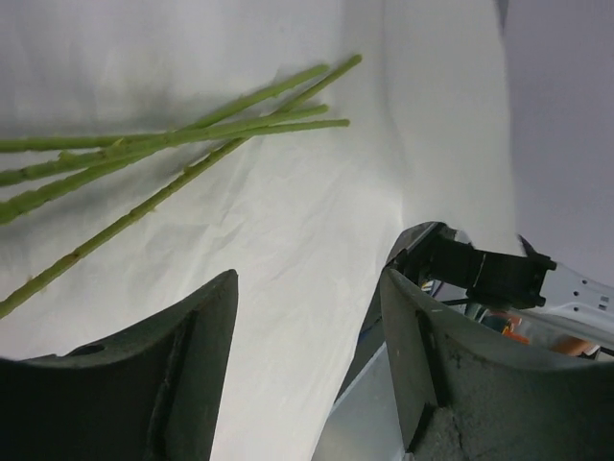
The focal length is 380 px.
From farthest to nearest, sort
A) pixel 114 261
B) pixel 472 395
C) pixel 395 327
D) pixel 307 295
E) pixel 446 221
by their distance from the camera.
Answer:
pixel 446 221, pixel 307 295, pixel 114 261, pixel 395 327, pixel 472 395

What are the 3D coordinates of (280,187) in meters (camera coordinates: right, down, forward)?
(-0.022, -0.030, 0.259)

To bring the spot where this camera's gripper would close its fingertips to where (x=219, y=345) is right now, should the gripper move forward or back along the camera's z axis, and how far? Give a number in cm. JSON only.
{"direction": "back", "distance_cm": 3.1}

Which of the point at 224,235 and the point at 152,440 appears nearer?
the point at 152,440

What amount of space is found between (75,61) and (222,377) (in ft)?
0.431

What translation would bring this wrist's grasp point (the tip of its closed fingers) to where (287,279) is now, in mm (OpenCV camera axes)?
(-18, 18, 141)

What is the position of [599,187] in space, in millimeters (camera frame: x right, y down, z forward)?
(507, -78, 656)

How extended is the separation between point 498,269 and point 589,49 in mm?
407

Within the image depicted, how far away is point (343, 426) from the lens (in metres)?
0.465

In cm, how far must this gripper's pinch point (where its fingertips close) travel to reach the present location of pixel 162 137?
8.8

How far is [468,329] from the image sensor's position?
8.7 centimetres

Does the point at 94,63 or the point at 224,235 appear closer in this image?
the point at 94,63

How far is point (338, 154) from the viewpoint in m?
0.305

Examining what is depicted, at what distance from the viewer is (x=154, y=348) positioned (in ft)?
0.248

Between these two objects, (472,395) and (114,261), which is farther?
(114,261)

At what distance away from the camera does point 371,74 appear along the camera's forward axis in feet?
1.038

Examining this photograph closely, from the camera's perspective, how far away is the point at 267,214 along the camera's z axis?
0.254m

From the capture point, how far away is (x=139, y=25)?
0.521 ft

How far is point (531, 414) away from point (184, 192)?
18.1 centimetres

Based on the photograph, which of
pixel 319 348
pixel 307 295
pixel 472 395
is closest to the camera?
pixel 472 395

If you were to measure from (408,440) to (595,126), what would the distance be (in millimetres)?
719

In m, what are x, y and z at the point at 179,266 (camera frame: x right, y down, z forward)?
(-0.073, 0.019, 0.207)

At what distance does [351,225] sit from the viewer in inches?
13.86

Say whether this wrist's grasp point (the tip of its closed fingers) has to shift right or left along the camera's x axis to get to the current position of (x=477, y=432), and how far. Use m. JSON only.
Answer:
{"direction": "right", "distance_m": 0.031}

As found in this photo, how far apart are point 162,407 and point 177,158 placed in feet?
0.456

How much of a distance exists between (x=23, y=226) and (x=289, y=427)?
0.952 ft

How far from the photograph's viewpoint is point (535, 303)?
44.7 centimetres
